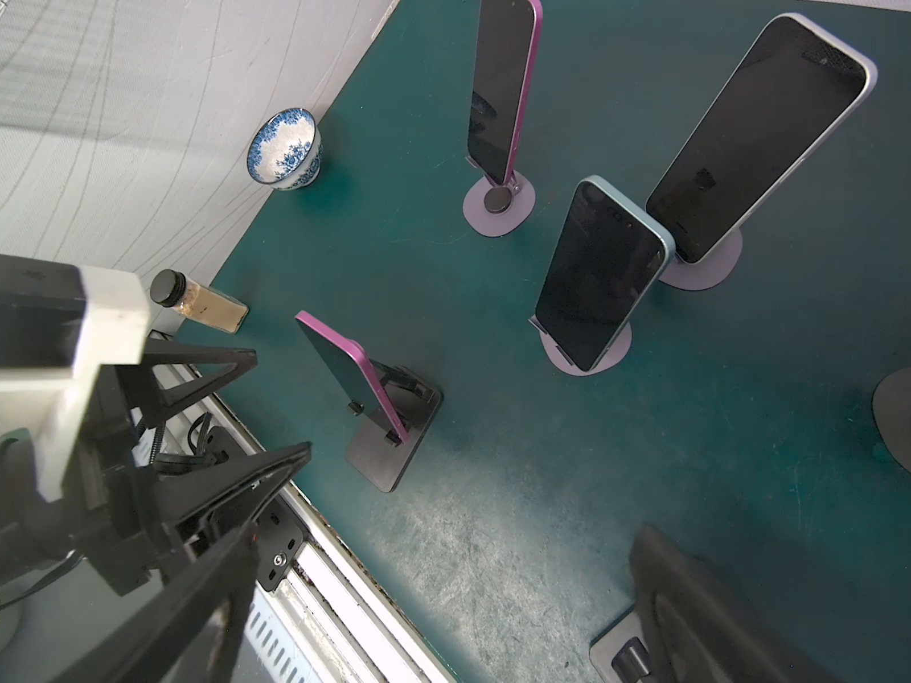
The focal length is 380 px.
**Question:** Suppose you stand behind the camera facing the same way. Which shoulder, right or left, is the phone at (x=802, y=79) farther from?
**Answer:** Left

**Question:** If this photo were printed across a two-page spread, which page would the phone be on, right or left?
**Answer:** Right

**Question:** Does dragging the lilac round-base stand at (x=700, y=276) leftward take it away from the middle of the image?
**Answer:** No

